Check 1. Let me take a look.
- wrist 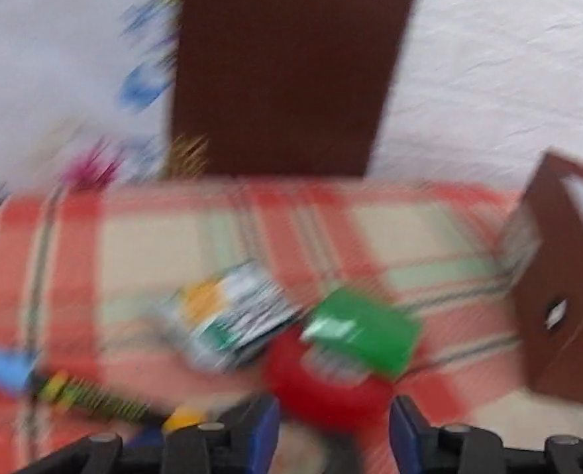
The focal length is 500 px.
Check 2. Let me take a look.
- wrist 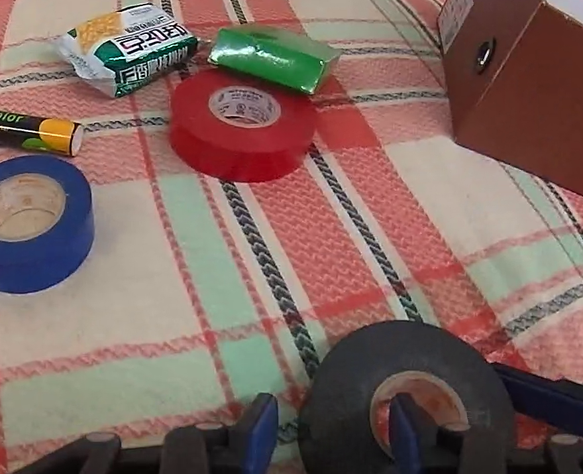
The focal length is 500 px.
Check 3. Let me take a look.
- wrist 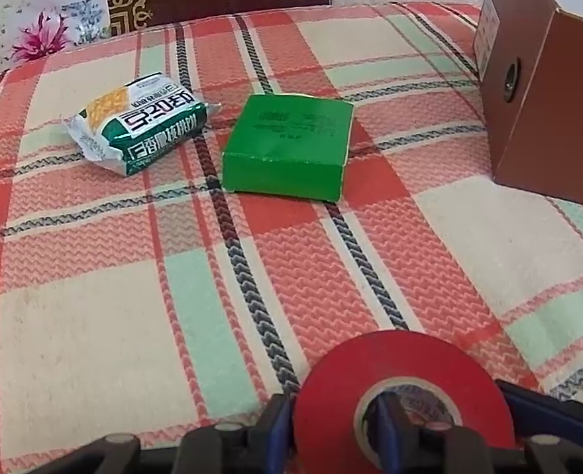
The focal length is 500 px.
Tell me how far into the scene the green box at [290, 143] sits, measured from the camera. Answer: 22.4 centimetres.
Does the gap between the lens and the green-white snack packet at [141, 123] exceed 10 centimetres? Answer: Yep.
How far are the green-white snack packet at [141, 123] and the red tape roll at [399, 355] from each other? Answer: 16.7 centimetres.
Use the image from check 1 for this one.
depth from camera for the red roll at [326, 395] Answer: 22.0 centimetres.
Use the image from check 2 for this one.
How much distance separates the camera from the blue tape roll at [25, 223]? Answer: 15.9 centimetres.
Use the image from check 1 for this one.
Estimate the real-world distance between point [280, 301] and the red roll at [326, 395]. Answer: 6.9 centimetres.
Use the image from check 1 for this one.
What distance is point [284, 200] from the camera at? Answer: 38.8 centimetres.
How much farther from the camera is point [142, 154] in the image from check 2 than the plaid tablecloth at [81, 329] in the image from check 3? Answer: 3.6 centimetres.
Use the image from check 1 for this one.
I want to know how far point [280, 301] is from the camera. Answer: 27.4 centimetres.
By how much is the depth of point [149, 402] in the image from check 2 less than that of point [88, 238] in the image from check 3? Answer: 6.5 centimetres.
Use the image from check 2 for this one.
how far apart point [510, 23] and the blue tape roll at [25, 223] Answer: 24.0 centimetres.
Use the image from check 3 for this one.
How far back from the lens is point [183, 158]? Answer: 24.7 centimetres.
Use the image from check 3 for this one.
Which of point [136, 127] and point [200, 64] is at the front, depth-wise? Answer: Point [136, 127].
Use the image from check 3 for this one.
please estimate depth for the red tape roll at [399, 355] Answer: 14.1 centimetres.
